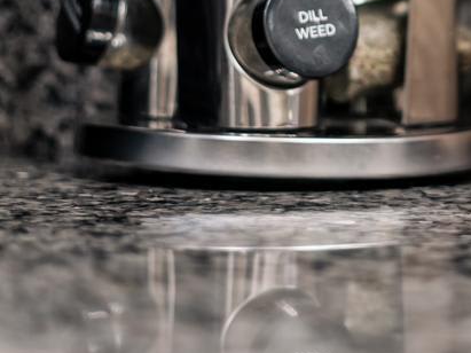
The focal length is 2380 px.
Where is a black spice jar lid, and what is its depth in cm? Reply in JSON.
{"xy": [306, 26], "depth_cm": 97.9}
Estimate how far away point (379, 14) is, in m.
1.04
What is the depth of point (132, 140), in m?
1.02
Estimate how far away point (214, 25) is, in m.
1.02
